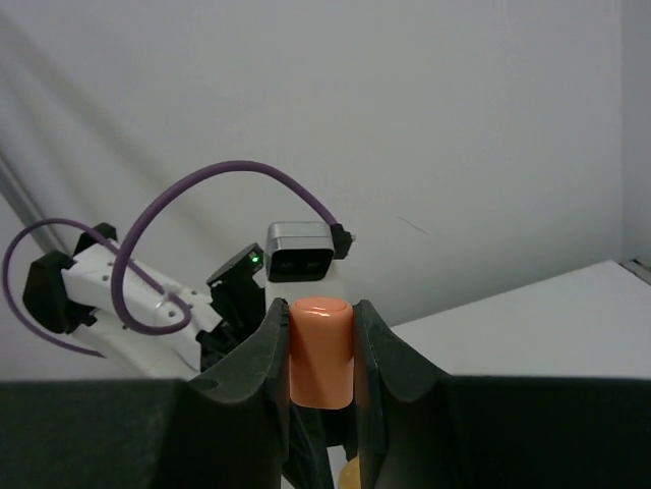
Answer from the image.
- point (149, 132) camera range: 717 mm.
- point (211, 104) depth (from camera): 702 mm.
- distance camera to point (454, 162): 772 mm.
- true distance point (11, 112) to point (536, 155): 963 mm.
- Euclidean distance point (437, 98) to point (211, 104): 405 mm.
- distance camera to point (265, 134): 730 mm.
